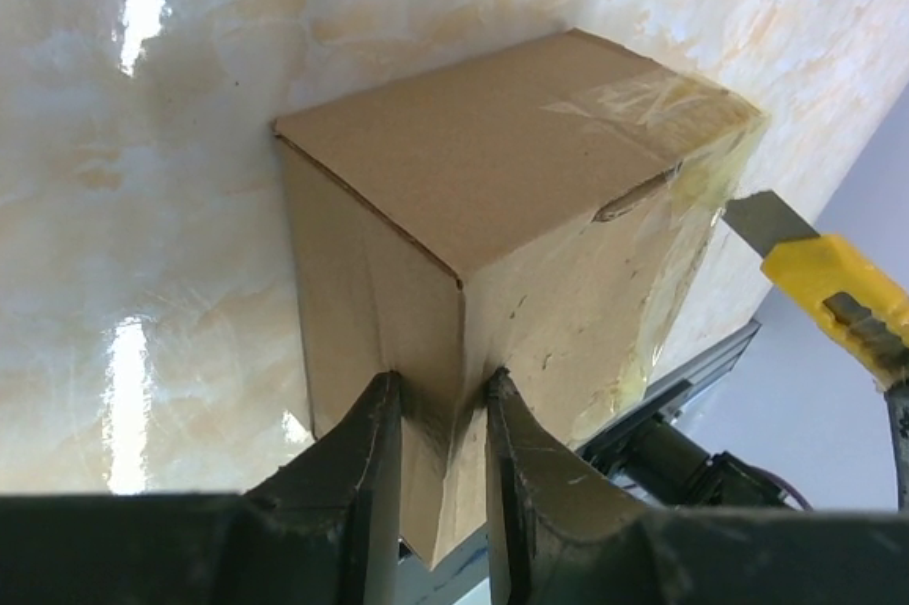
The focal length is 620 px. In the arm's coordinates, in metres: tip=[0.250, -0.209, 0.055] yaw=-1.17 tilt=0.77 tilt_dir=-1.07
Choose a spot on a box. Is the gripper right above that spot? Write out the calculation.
Box: pixel (511, 184)
Going straight down, the gripper lands at: (444, 389)
Gap right in the picture ≈ 0.016 m
Gap up in the picture ≈ 0.052 m
Picture right, in the arm's axes = (cos(yaw), sin(yaw)) = (cos(-1.17), sin(-1.17)) = (0.390, -0.921)
Picture up, in the arm's axes = (-sin(yaw), cos(yaw)) = (0.921, 0.390)
Move = gap right * picture right + gap up * picture up = 0.016 * (0.390, -0.921) + 0.052 * (0.921, 0.390) = (0.054, 0.006) m
Goal = tip + move = (0.250, -0.209) + (0.054, 0.006) = (0.304, -0.203) m
Distance to move = sqrt(0.054^2 + 0.006^2) = 0.054 m
Lined up (within 0.02 m)? 0.054 >= 0.02, so no
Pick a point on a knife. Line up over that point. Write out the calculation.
Knife: pixel (834, 288)
Going straight down, the gripper lands at: (444, 389)
Gap right in the picture ≈ 0.086 m
Gap up in the picture ≈ 0.011 m
Picture right, in the arm's axes = (cos(yaw), sin(yaw)) = (cos(-1.17), sin(-1.17)) = (0.390, -0.921)
Picture up, in the arm's axes = (-sin(yaw), cos(yaw)) = (0.921, 0.390)
Move = gap right * picture right + gap up * picture up = 0.086 * (0.390, -0.921) + 0.011 * (0.921, 0.390) = (0.044, -0.075) m
Goal = tip + move = (0.250, -0.209) + (0.044, -0.075) = (0.294, -0.284) m
Distance to move = sqrt(0.044^2 + (-0.075)^2) = 0.087 m
Lined up before moving (within 0.02 m)? 0.087 >= 0.02, so no
